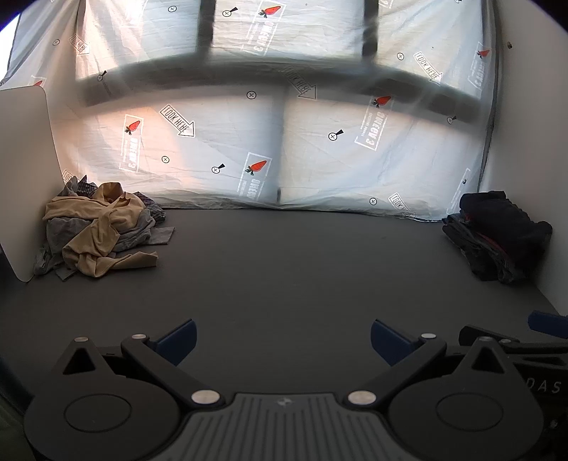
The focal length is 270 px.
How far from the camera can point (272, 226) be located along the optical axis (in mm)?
848

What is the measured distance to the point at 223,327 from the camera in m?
0.49

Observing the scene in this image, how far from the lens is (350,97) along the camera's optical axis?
73.9 cm

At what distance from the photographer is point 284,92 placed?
0.73m

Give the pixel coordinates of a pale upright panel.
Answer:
(25, 170)

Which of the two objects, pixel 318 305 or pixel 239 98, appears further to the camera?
pixel 239 98

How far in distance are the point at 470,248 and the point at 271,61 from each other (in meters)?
0.85

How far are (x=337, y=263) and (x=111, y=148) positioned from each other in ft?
2.88

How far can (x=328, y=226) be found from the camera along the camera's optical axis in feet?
2.85

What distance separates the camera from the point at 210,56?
0.64m

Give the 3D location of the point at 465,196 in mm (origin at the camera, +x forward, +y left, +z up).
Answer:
(736, -631, 205)

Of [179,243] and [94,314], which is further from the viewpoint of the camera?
[179,243]

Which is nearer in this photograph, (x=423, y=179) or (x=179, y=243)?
(x=179, y=243)

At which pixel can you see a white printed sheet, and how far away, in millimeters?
(319,149), 846 millimeters

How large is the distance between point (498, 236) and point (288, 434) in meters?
0.83

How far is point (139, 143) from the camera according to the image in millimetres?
774

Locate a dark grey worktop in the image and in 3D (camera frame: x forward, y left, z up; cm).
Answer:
(284, 270), at (66.2, -0.6, -3.5)

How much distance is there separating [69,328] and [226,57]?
863 millimetres

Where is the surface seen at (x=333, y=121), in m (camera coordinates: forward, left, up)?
(0.790, -0.173, 0.447)

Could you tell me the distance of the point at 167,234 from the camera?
751mm
